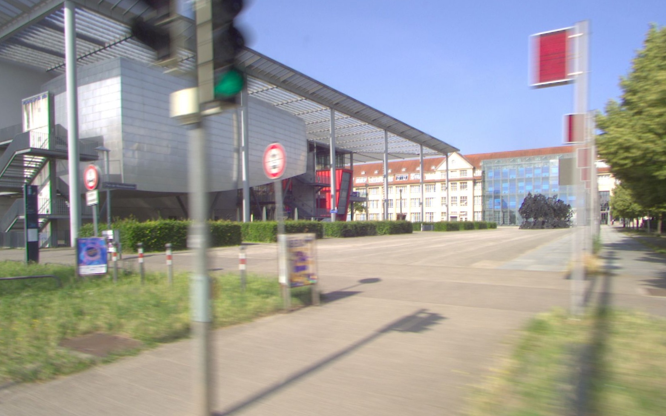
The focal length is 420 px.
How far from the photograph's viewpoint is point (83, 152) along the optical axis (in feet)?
107

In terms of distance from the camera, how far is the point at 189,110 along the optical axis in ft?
10.2

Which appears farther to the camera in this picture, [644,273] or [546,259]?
[546,259]

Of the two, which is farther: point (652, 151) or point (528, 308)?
point (652, 151)

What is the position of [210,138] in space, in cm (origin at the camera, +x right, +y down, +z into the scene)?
(-93, -51, 325)

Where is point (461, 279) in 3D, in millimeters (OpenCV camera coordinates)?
(3133, 1685, 10032)

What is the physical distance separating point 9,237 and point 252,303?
30526mm

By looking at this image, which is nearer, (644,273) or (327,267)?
(644,273)

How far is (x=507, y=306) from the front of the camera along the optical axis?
691 cm

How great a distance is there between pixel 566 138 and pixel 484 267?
4174 millimetres

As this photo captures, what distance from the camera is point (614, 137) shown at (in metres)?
14.9

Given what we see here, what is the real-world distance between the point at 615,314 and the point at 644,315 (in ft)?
1.20

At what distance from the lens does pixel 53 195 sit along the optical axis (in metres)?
30.5

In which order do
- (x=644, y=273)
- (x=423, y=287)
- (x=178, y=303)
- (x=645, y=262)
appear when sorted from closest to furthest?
(x=178, y=303) < (x=423, y=287) < (x=644, y=273) < (x=645, y=262)

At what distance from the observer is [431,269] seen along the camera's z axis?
12.0 meters

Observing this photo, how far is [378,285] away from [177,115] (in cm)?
724

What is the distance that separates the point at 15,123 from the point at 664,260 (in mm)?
48888

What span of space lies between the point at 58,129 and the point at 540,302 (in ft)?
126

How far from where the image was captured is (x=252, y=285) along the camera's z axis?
830 centimetres

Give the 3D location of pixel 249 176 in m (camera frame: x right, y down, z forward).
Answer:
(-8.36, -2.95, 42.19)

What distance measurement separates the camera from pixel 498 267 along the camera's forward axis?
1230 cm

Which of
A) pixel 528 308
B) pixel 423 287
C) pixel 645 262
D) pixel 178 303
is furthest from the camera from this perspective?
pixel 645 262

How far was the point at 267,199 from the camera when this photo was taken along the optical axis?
2334 inches
